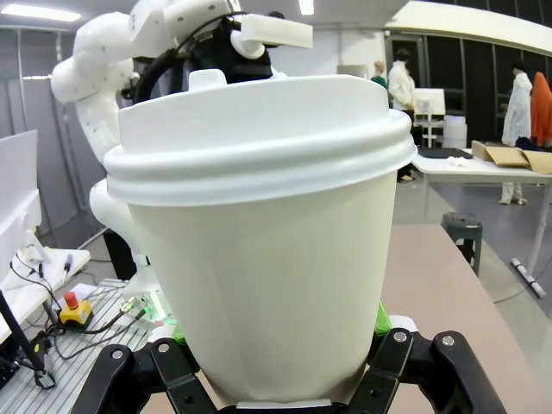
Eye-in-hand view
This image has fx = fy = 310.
Input: depth from camera for point (493, 67)
Round it.
Output: 476 cm from the camera.
Input: What is the range offset of point (146, 325) behind point (173, 52)? Round it.
Output: Around 45 cm deeper.
Input: Quick one: depth of point (182, 355)? Round it.
Output: That's 9 cm.
